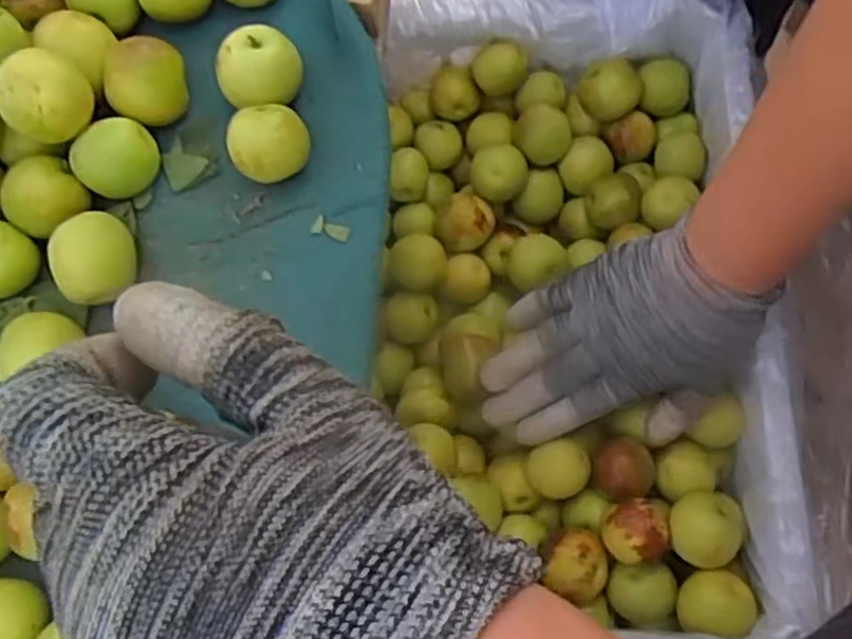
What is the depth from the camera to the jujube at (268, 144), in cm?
36.5
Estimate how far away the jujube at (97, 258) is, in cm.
35.6
